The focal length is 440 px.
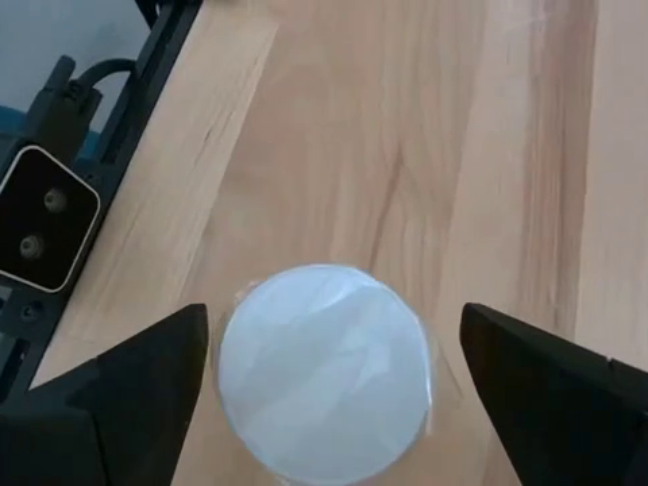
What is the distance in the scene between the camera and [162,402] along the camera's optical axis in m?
0.077

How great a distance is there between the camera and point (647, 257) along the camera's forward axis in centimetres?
16.4

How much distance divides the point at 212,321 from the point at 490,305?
101 millimetres

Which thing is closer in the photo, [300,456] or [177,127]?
[300,456]

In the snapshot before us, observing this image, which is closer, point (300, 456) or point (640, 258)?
point (300, 456)

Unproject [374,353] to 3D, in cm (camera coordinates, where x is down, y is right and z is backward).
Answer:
(2.2, 1.0, -9.0)

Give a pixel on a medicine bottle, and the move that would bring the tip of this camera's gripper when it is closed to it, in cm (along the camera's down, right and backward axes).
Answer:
(327,354), offset (0.4, -0.2, 2.0)

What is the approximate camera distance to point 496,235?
169mm

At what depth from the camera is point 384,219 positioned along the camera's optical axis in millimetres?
173

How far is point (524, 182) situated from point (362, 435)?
0.425 feet

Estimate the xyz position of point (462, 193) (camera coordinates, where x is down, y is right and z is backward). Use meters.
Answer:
(-0.019, 0.054, -0.175)

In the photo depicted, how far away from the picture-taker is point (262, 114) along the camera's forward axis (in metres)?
0.193

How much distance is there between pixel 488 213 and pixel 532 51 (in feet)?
0.272

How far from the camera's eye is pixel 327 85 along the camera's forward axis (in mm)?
197

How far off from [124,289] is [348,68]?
137 mm

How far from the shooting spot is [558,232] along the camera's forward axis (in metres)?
0.168

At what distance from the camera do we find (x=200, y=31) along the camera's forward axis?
0.696 feet

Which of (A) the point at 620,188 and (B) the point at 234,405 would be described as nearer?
(B) the point at 234,405

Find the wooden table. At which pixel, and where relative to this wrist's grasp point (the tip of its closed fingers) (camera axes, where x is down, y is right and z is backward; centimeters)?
(492, 149), offset (-5.7, 6.5, -7.2)
